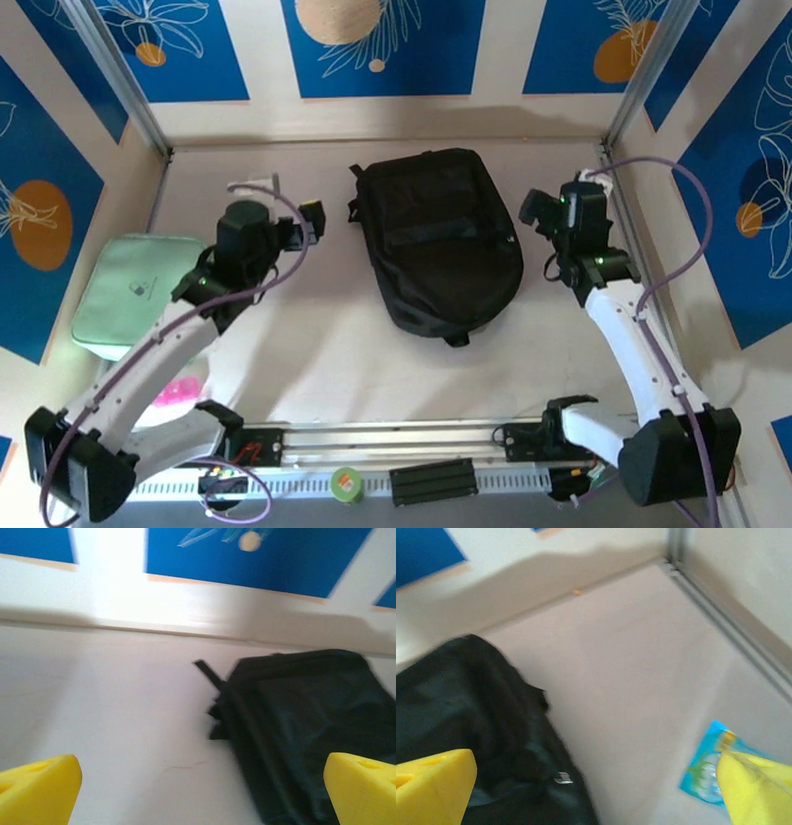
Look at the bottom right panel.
| fingertip closer (the side rail at [736, 621] or the blue packet at [705, 770]) | the blue packet |
| the bag at [477, 720] offset from gripper (L/R) | 137 mm left |
| the bag at [477, 720] along-axis offset from the jaw tips | 157 mm |
